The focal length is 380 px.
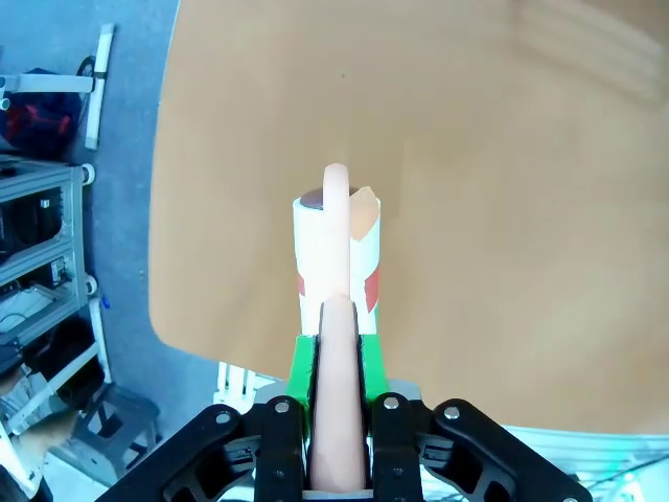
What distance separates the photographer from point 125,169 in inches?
48.05

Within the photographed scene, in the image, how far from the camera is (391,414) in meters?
0.098

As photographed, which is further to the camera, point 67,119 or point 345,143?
point 67,119

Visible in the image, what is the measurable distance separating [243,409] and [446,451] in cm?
51.0

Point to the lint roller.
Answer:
(335, 252)

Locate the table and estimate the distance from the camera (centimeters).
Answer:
(491, 209), 33.9 centimeters

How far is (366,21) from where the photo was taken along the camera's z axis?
30.4 cm

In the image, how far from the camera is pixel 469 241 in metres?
0.351

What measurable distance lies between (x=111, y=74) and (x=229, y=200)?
120.0cm

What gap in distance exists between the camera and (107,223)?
1298 mm

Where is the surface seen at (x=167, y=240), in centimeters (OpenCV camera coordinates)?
(-18.6, -1.9, 39.7)

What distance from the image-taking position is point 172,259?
404 millimetres

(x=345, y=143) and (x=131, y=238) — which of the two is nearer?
(x=345, y=143)

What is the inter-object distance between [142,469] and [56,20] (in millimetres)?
1838

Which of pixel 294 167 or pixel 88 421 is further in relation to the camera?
pixel 88 421

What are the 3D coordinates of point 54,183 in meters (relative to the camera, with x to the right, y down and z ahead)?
(-0.966, -0.254, 1.048)

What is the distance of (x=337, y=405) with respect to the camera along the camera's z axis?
0.111m

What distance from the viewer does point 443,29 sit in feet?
0.970

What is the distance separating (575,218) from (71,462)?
2.134m
